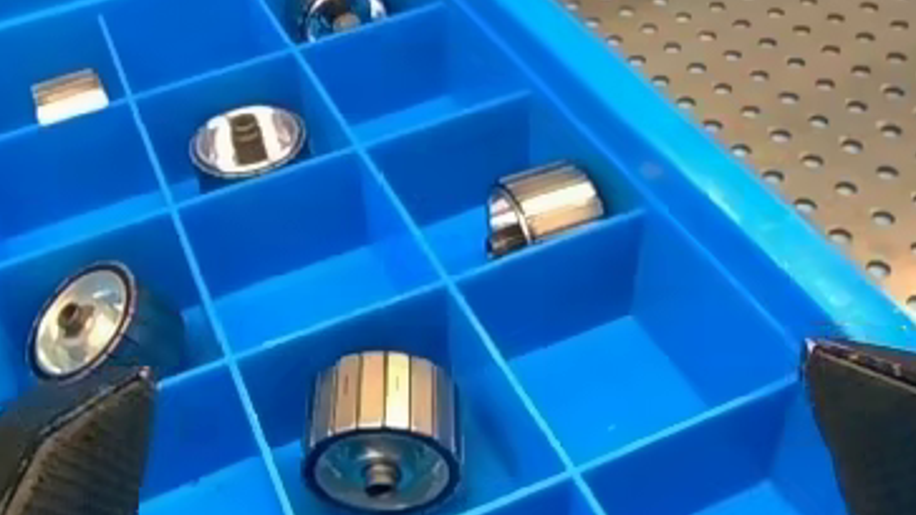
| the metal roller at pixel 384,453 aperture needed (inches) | 1.2 |
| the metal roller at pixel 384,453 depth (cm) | 19.7 |
